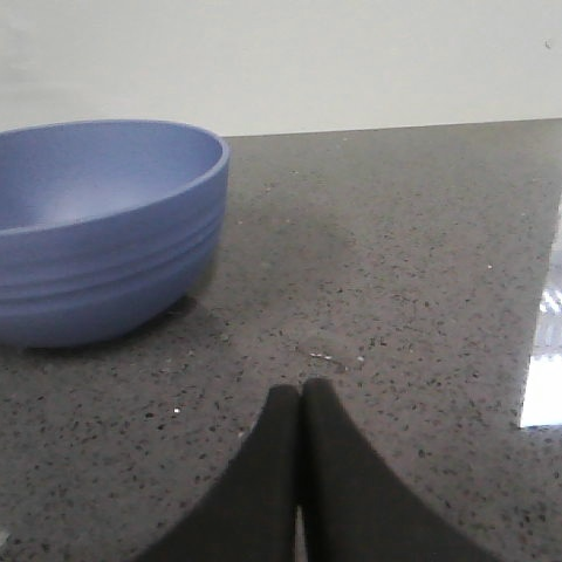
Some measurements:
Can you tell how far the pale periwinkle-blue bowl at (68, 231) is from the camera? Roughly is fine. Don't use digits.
nineteen centimetres
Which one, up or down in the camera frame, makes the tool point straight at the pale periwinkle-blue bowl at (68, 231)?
up
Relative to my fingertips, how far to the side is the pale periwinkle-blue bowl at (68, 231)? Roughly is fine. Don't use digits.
eight centimetres to the left
